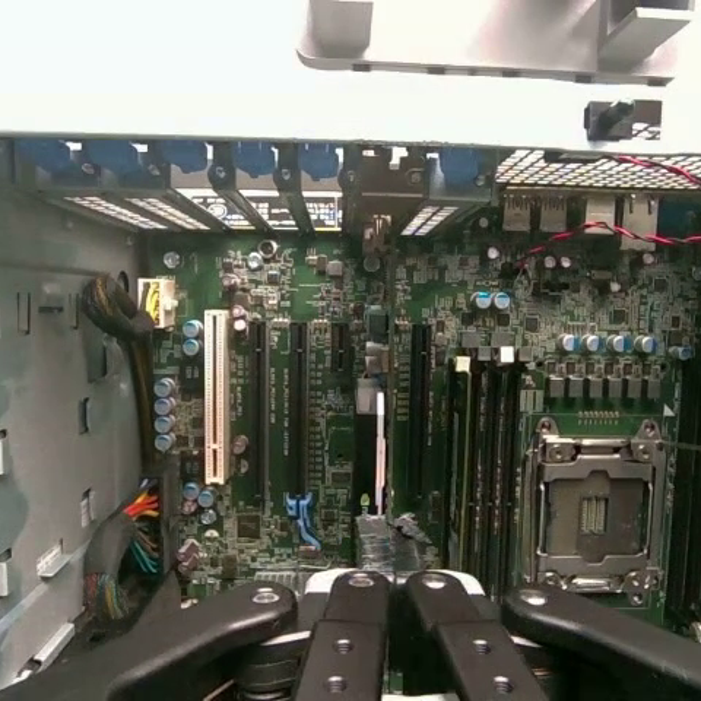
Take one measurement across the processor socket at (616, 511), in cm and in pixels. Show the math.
Physical size ≈ 7.2 cm
Endpoints: (532, 510), (662, 513)
Size in pixels = √((662 − 532)² + (513 − 510)²) = 130 px
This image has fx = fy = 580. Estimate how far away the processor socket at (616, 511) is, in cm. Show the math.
Distance = focal length × physical size / size in pixels = 580 × 7.2 / 130 = 32.1 cm
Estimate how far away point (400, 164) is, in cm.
17.6
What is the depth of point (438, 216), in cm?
21.8
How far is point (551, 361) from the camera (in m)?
0.30
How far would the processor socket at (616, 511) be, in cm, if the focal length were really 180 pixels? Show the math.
Distance = focal length × physical size / size in pixels = 180 × 7.2 / 130 = 10.0 cm
